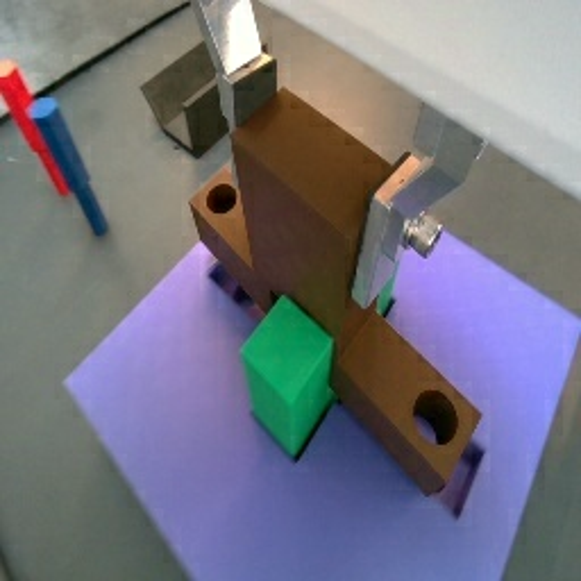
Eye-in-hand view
Query: What's the camera-distance offset of the spot at (498,355) beyond the spot at (259,486)?
Result: 1.1 inches
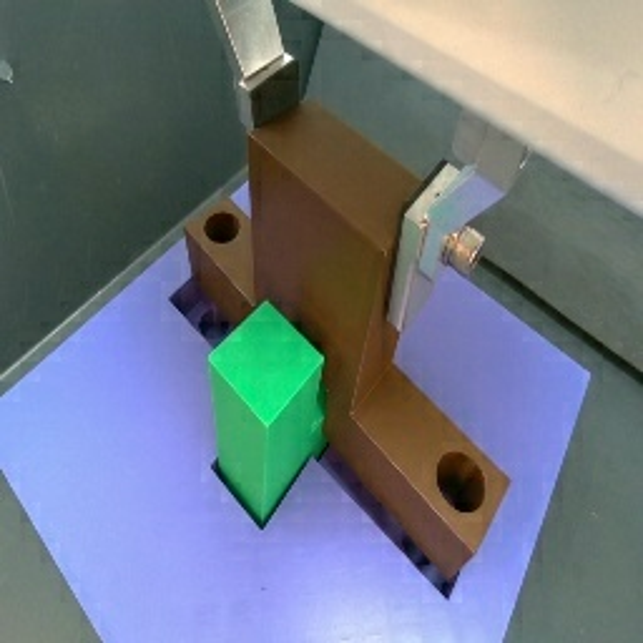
Query: What's the camera-distance offset of the spot at (43,21) beyond the spot at (227,370)?
Result: 3.3 inches
